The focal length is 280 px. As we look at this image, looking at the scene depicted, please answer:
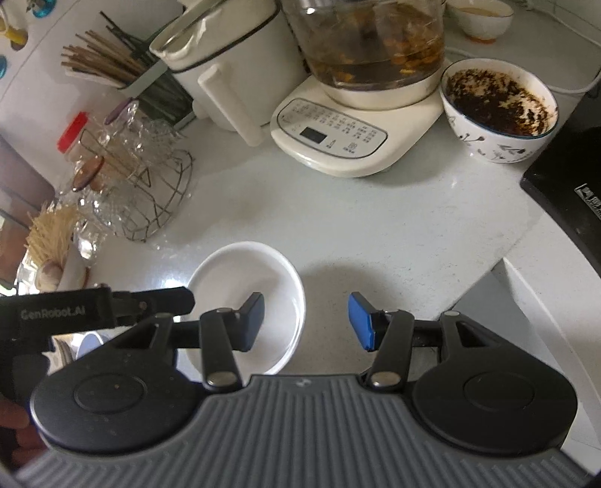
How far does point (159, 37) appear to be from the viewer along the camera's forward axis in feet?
0.91

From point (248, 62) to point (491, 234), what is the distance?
312mm

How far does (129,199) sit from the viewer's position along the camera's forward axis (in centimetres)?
31.3

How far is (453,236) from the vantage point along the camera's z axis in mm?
220

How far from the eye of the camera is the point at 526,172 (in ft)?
0.66

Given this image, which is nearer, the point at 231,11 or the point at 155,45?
the point at 231,11

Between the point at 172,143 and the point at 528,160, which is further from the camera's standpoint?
the point at 172,143

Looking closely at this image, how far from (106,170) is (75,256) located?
20.6cm

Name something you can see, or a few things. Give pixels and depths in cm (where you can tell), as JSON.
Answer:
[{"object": "wire rack", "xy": [150, 195]}, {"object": "chopstick holder", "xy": [113, 64], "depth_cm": 32.5}]

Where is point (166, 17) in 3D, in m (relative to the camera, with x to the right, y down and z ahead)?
(-0.266, -0.410, 0.366)

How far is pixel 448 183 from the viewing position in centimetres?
24.2

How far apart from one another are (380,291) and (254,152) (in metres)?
0.24

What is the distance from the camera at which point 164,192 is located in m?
0.39

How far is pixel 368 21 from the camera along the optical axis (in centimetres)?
17.9

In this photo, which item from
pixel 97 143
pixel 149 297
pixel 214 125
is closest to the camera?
pixel 149 297

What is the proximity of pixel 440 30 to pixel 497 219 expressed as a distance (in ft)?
0.62

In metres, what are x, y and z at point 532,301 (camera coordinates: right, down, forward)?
(0.197, 0.062, 0.175)

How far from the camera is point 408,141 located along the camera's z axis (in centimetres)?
23.9
